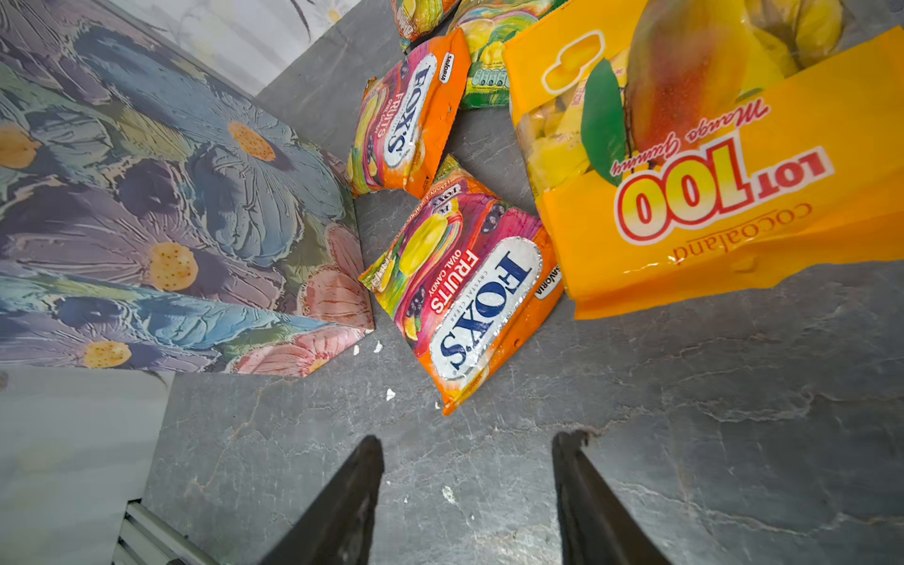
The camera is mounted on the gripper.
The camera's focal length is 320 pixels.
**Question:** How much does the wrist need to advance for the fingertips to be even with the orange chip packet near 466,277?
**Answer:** It's 4.8 inches.

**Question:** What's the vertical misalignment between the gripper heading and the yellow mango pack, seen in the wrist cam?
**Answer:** That's 3.2 inches up, gripper frame.

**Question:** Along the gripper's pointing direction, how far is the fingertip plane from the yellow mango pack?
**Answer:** Around 3.2 inches forward.

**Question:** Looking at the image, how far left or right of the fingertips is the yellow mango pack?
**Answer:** Roughly 4.0 inches to the right for the yellow mango pack.

